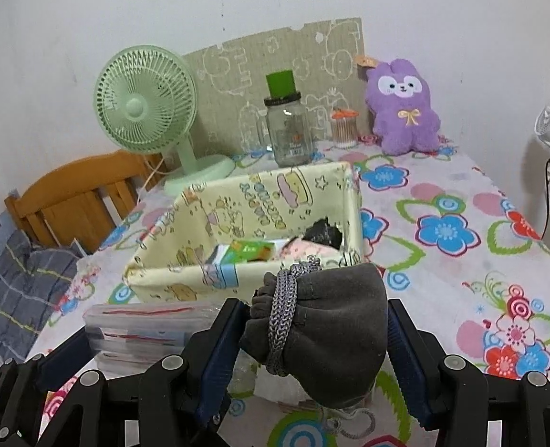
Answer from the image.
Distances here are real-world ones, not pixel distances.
The distance separating pixel (141, 114) and pixel (105, 171) is roughly 0.418 metres.
Looking through the camera, pixel (166, 28) is about 0.567 metres away.
In this photo, of pixel (105, 171) and pixel (283, 253), the one closer to the camera is pixel (283, 253).
Depth-wise, of pixel (378, 150) and pixel (251, 386), the nearer is pixel (251, 386).
